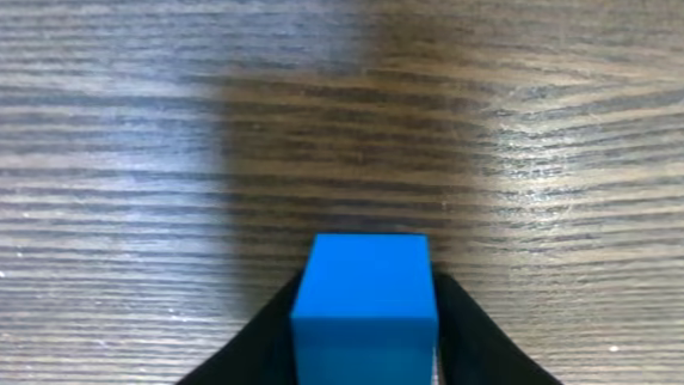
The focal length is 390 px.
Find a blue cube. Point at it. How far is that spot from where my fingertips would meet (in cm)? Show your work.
Where the fingertips would meet: at (374, 294), depth ≈ 9.9 cm
Blue cube: at (365, 317), depth ≈ 6.7 cm
Forward = object depth - fingertip depth = 6.7 - 9.9 = -3.2 cm
Right of the fingertips ≈ -0.2 cm
Down from the fingertips ≈ -0.6 cm
Distance = √(forward² + right² + down²) = √((-3.2)² + (-0.2)² + (-0.6)²) = 3.3 cm
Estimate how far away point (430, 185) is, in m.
0.086
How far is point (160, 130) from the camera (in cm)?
8.3
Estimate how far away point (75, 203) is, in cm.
9.0
